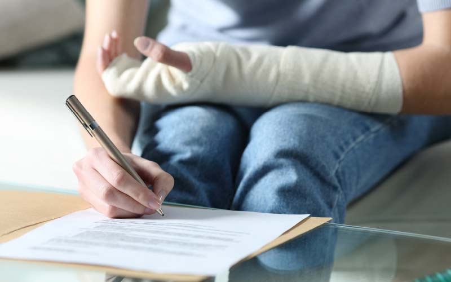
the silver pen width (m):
0.009
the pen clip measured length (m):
0.037
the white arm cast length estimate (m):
0.316
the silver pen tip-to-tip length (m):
0.128
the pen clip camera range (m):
0.745
